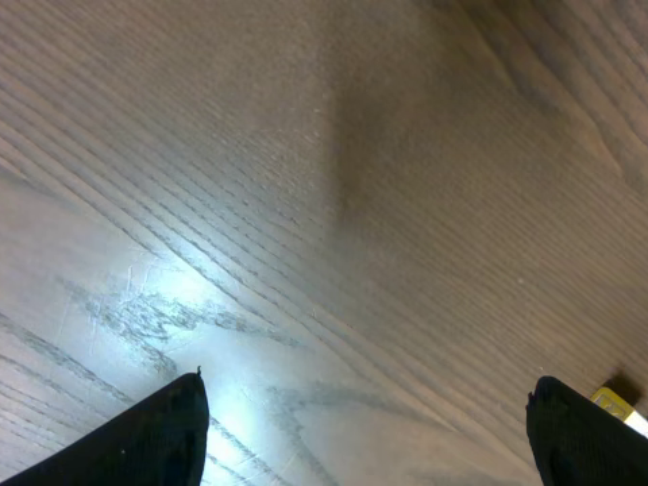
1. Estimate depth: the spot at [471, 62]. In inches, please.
8.8
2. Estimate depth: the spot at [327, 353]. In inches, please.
9.8
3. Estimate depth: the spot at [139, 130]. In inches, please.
8.8
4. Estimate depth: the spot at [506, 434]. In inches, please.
10.4
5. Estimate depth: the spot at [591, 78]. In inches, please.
9.0
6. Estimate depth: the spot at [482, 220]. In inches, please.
9.4
